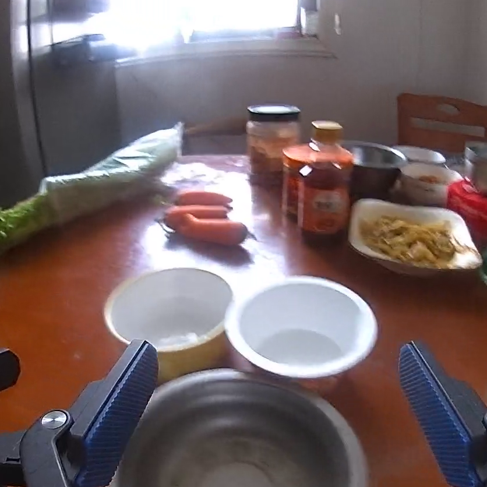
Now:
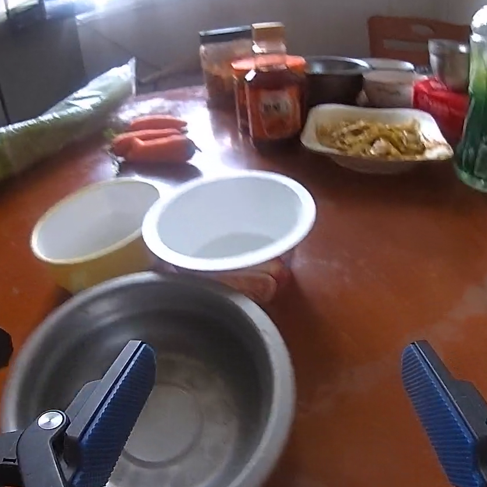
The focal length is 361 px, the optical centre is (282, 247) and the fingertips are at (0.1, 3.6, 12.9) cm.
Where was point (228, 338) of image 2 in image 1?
[304, 430]
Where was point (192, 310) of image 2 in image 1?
[273, 406]
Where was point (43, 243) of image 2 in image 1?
[116, 319]
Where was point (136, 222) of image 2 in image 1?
[207, 313]
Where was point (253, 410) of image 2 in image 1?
out of view
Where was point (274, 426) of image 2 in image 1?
out of view
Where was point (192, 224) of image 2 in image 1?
[267, 326]
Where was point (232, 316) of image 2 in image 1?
[310, 414]
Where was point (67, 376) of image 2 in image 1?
[156, 455]
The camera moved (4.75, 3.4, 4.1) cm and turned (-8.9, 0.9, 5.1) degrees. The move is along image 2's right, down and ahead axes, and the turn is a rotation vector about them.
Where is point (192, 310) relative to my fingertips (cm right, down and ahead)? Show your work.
Same point in image 1: (273, 406)
Lens distortion: large, but it mostly cancels out here
Without the rotation = (273, 406) rotated by (8.9, -0.9, -5.1) degrees = (279, 343)
Parallax in x = 279 - 192 = 87 px
Pixels from centre = 279 - 282 = -3 px
Depth = (focal length * move right - pixels from centre * move ahead) / parallax = (361 * 4.75 - (-3) * 4.1) / 87 = (1714.75 - (-12.3)) / 87 = 1727.05 / 87 = 19.9 cm
Right of the camera ~ -5.1 cm
Down from the camera ~ 3.6 cm
From the fingertips = (right, down, depth) - fingertips = (-5.1, 3.6, 19.9) - (0.1, 3.6, 12.9) = (-5.2, 0.0, 7.0) cm
Between the fingers? no
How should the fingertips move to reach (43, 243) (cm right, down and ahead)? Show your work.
Same point in image 1: (116, 319)
Lens distortion: too large to triangulate
Estimated depth ~ 23.7 cm
Right of the camera ~ -18.7 cm
Down from the camera ~ -0.3 cm
From the fingertips = (right, down, depth) - fingertips = (-18.7, -0.3, 23.7) - (0.1, 3.6, 12.9) = (-18.8, -3.9, 10.8) cm
Between the fingers? no
